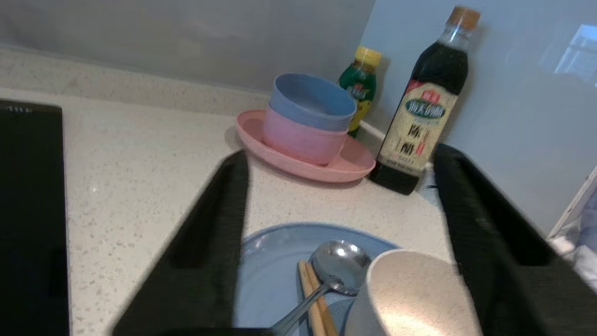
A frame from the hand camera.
From the camera's point of view, is the small green bottle seen at <358, 85> or the black cooktop seen at <6, 216> farther away? Return JSON. -> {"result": "small green bottle"}
Distance of the off-white bowl seen at <418, 310> from the lens? In cm, please. Return JSON. -> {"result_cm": 24.3}
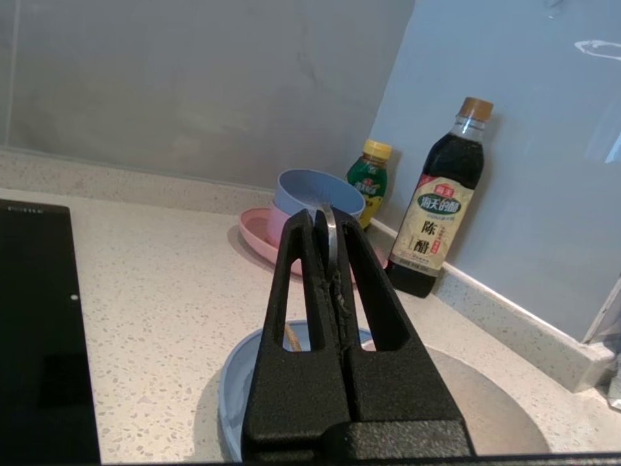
From the camera's point of view, is the spot at pixel <619, 386> or the small blue bowl seen at <310, 191> farther away? Return JSON. -> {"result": "small blue bowl seen at <310, 191>"}
Distance of the pink plate seen at <256, 237> from the lens? In cm, please. Return JSON. -> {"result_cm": 52.7}
